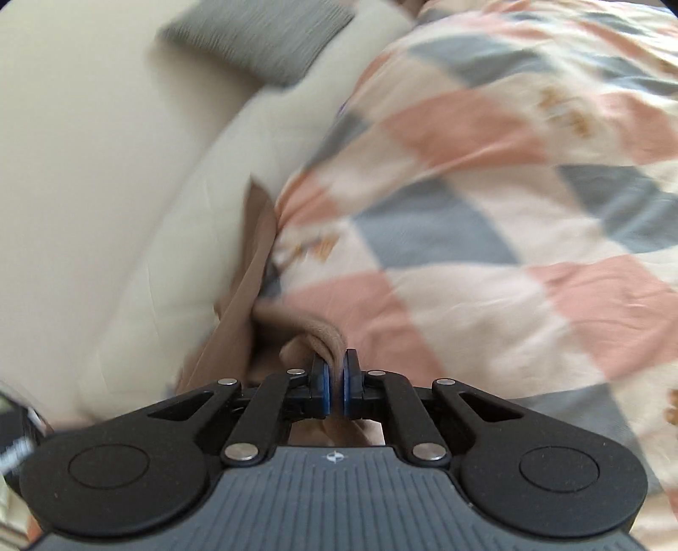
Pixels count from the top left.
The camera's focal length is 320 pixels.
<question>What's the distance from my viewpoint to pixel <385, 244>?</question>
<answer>Approximately 32.7 cm.</answer>
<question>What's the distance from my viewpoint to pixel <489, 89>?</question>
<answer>Approximately 29.5 cm.</answer>
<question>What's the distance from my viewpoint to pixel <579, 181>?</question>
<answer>Approximately 26.7 cm.</answer>
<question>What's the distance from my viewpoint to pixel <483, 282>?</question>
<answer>Approximately 26.8 cm.</answer>
